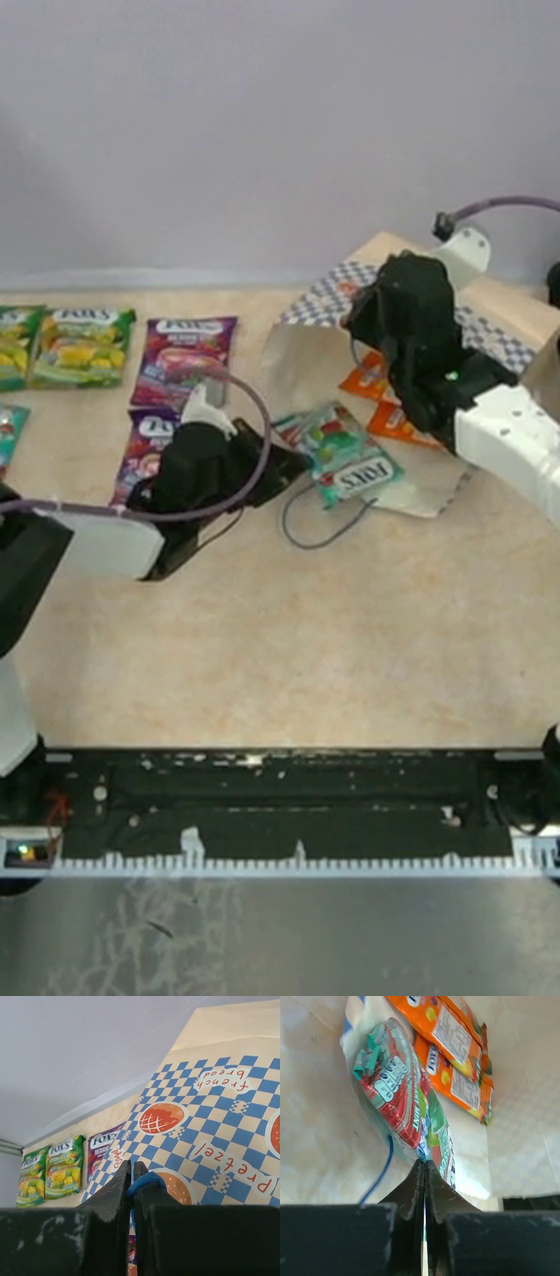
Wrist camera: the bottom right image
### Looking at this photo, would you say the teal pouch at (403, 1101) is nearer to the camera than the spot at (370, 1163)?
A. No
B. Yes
B. Yes

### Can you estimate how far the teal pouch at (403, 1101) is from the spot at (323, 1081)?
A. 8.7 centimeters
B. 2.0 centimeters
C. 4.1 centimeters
A. 8.7 centimeters

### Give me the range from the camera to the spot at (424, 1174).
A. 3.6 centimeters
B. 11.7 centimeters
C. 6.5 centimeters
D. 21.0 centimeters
B. 11.7 centimeters

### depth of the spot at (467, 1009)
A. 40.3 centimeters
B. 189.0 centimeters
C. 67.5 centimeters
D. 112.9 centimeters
A. 40.3 centimeters

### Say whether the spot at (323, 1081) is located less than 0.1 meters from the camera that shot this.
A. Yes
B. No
B. No

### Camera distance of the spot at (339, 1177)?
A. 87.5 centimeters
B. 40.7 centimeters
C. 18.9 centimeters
C. 18.9 centimeters

